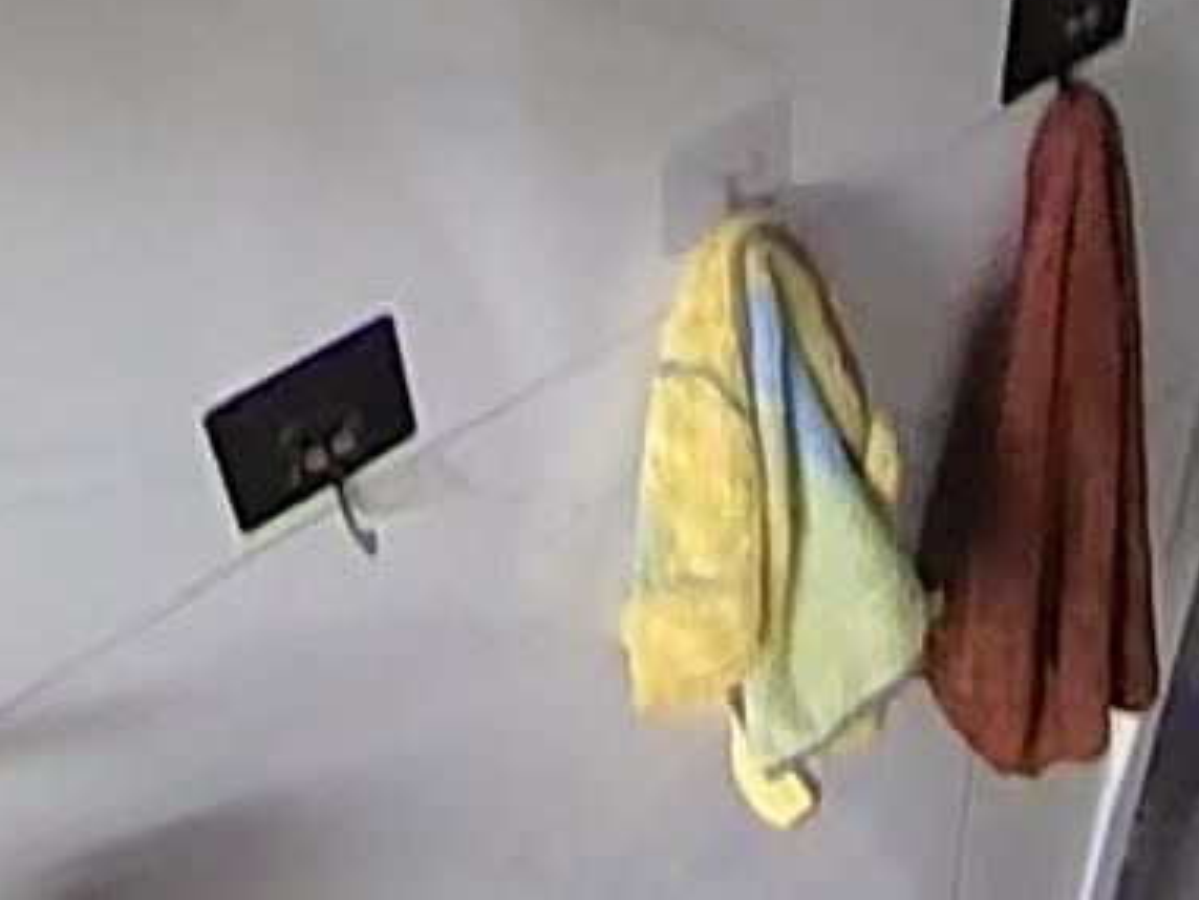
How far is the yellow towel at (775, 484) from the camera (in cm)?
85.6
